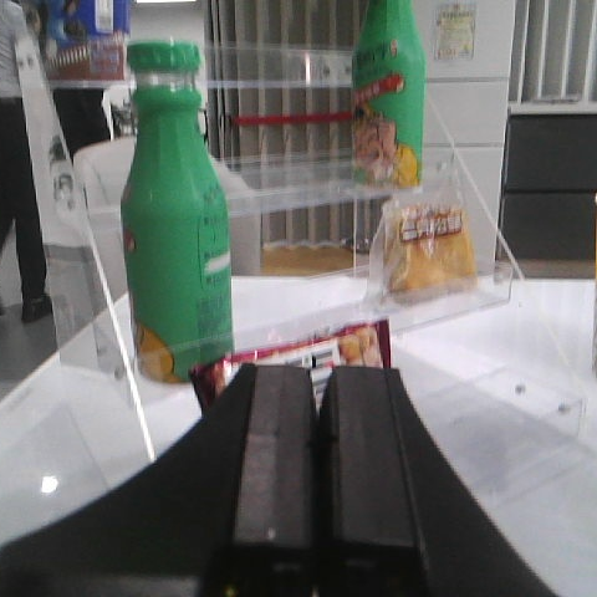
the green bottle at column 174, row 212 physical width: 6.2 centimeters
